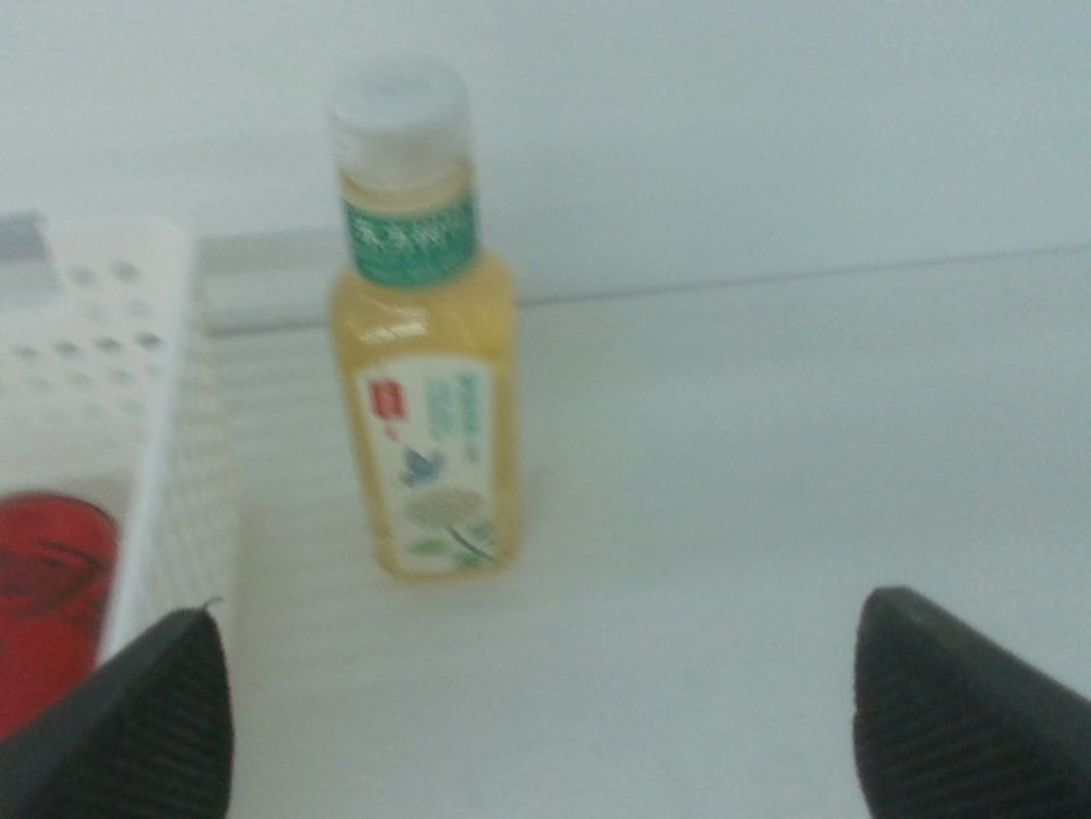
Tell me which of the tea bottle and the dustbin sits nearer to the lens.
tea bottle
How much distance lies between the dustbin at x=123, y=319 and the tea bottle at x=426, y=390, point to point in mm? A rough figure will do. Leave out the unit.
128
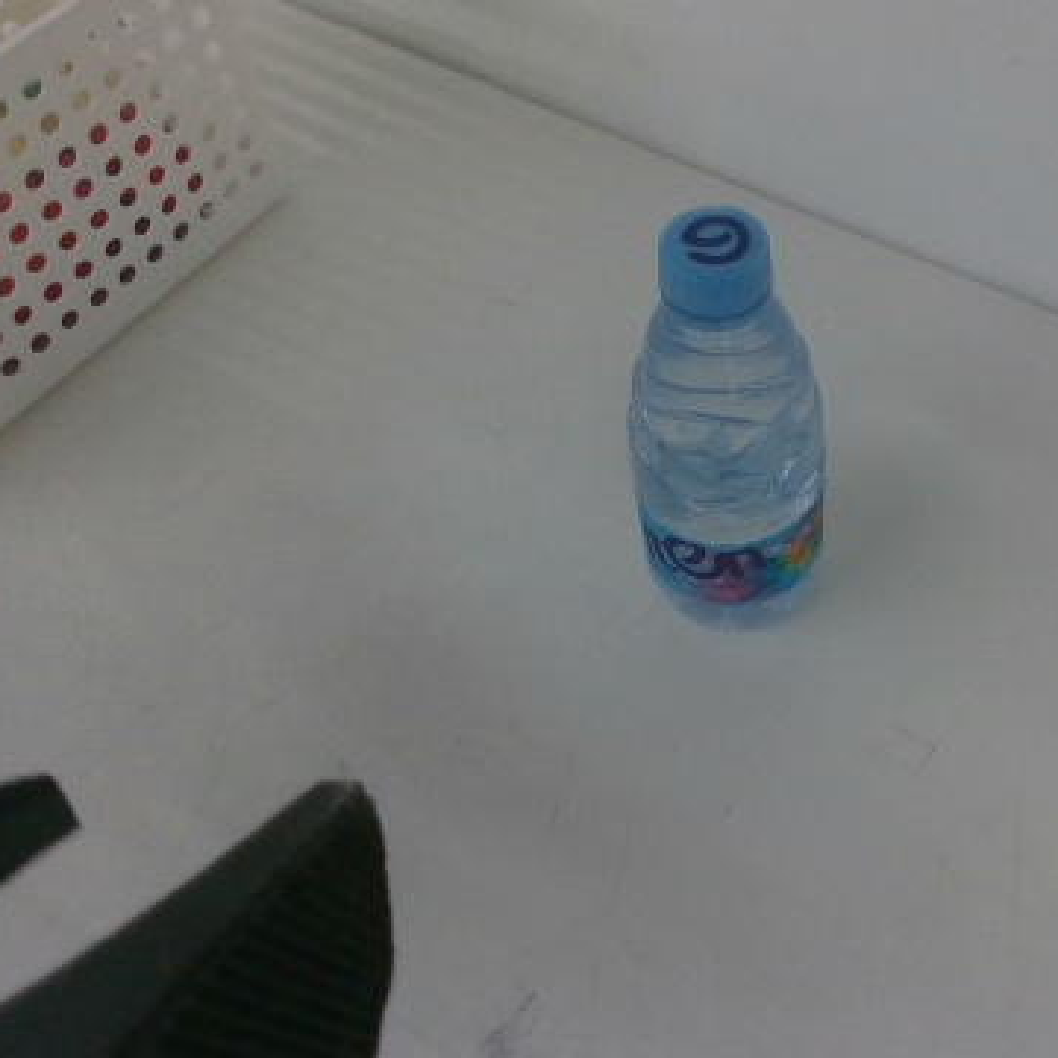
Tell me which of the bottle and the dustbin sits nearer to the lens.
bottle
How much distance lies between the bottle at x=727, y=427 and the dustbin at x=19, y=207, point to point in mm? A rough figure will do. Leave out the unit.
292
